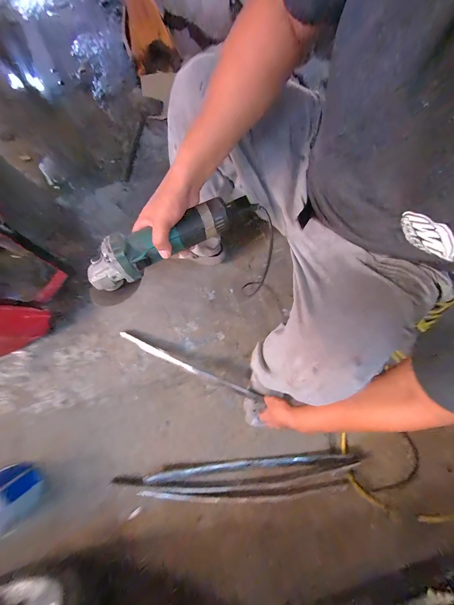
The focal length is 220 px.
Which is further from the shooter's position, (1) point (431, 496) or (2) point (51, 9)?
(2) point (51, 9)

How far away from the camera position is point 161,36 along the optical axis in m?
0.947

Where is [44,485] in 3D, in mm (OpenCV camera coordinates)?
(-580, 579, 699)

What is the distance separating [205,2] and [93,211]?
3.856ft

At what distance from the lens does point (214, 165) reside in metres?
0.351

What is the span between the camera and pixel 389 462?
2.555 ft

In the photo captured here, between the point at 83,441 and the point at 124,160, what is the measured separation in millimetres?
1098

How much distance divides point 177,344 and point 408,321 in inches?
26.77

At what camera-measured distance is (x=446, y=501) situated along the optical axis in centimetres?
72.8

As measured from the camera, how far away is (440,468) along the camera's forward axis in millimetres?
789

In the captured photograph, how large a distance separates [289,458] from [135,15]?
1726mm

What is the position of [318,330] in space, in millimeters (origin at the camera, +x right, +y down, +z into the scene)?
(129, 39, 311)

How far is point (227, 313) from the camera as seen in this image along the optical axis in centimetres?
84.1

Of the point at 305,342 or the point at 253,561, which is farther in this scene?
the point at 253,561

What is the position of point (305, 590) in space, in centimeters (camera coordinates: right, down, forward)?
(20.0, 74.0, 56.6)

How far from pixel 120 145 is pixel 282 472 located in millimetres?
1433

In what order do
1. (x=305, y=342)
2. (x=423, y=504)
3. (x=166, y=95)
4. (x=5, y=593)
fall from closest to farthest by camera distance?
(x=305, y=342)
(x=5, y=593)
(x=423, y=504)
(x=166, y=95)

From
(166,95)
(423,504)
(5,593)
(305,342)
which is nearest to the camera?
(305,342)

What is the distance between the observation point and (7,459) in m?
0.731

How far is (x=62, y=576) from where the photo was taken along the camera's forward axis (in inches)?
23.46

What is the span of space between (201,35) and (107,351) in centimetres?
150.1

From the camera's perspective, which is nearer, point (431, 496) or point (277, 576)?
point (277, 576)

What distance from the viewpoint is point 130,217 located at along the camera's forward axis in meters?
0.980
